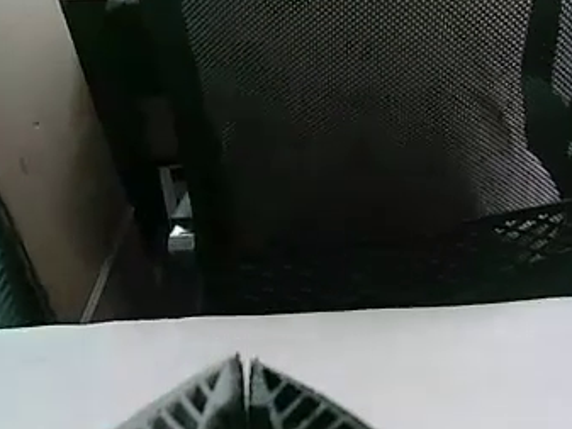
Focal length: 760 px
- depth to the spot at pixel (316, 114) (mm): 714
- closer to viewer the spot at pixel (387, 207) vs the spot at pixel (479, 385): spot at pixel (479, 385)
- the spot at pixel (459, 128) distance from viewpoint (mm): 716
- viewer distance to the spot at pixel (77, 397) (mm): 467
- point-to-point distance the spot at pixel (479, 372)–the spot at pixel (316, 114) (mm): 342
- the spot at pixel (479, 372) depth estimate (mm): 438
